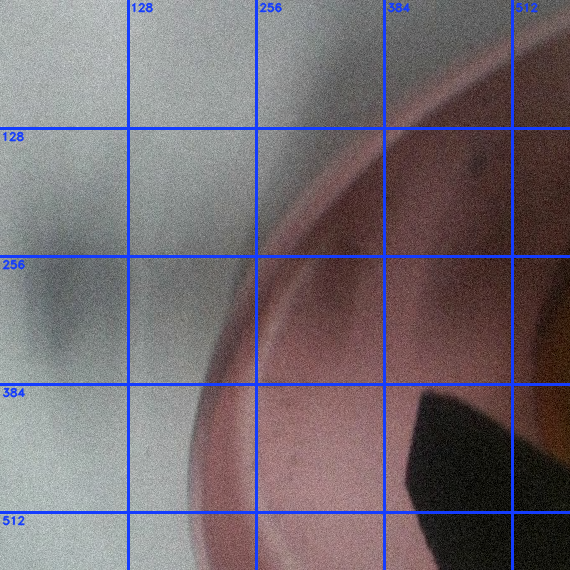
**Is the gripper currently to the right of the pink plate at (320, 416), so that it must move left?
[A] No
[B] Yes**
[A] No

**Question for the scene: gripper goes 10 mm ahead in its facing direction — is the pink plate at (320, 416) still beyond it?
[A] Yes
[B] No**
[A] Yes

